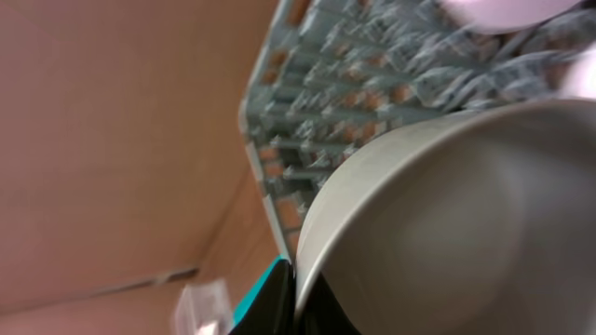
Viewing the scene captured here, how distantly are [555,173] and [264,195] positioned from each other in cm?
34.1

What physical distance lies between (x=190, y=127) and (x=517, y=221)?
1.780 feet

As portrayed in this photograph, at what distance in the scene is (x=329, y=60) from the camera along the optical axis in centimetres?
42.2

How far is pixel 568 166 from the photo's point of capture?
101mm

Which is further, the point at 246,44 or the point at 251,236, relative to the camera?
the point at 251,236

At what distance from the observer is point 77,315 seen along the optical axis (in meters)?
1.10

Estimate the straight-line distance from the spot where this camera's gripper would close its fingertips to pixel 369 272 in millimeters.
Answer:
39

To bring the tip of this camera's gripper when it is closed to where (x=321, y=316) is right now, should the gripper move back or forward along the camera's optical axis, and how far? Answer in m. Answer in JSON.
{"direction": "back", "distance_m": 0.034}

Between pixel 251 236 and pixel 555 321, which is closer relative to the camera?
pixel 555 321

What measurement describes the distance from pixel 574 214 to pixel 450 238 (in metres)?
0.04

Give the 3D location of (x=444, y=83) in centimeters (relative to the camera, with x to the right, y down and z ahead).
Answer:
(13.8, -7.7, 27.8)

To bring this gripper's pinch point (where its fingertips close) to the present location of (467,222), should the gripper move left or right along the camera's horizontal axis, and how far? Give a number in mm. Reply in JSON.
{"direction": "right", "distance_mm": 70}

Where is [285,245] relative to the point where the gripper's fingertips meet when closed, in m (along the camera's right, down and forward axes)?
(-0.012, 0.061, 0.274)

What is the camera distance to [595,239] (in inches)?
4.16

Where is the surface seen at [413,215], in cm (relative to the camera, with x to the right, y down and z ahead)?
(4.7, 1.9, 11.9)

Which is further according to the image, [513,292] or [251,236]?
[251,236]

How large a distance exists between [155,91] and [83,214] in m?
0.39

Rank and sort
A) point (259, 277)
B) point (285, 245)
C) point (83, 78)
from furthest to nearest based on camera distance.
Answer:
point (259, 277) > point (83, 78) > point (285, 245)

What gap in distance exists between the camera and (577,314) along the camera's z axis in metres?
0.11

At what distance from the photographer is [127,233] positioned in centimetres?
80.6

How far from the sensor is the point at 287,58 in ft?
1.41

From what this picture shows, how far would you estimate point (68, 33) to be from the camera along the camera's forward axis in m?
0.38

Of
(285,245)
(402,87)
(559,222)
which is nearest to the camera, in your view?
(559,222)

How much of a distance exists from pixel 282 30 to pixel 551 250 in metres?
0.37

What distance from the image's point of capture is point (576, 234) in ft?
0.36

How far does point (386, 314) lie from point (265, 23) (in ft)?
1.42

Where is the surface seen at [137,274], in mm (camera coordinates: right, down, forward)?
(-572, 394, 1087)
